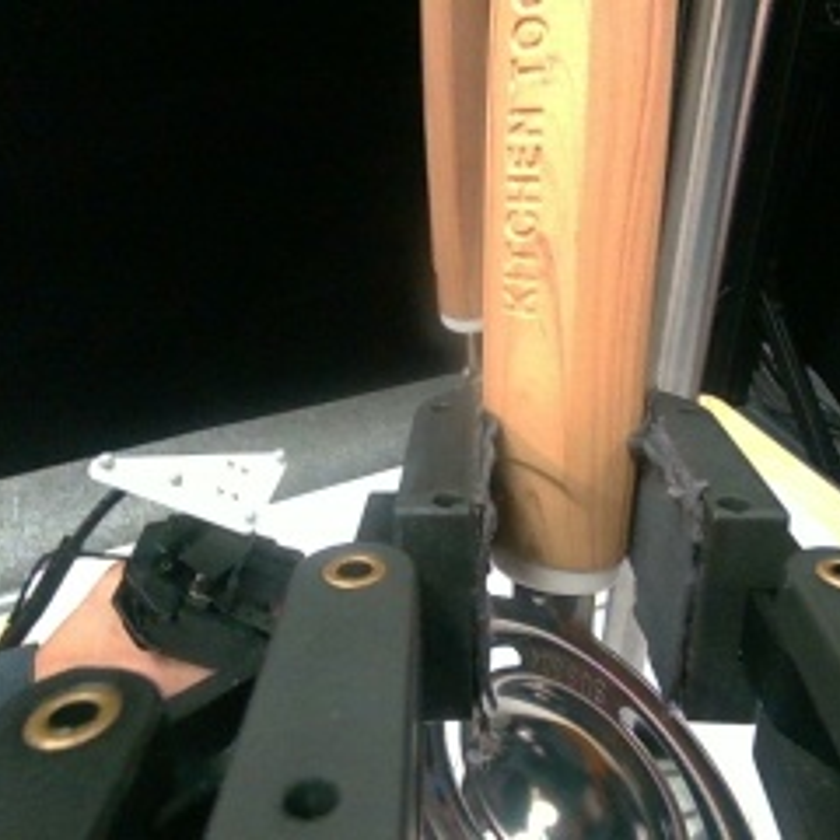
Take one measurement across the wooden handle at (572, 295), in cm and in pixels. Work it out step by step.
Physical size ~ 2.1 cm
Edge pixels: (484, 292), (652, 299)
Apparent size = sqrt((652 - 484)**2 + (299 - 292)**2) = 168 px
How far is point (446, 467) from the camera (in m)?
0.085
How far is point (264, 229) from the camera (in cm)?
129.2
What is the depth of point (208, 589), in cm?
34.8
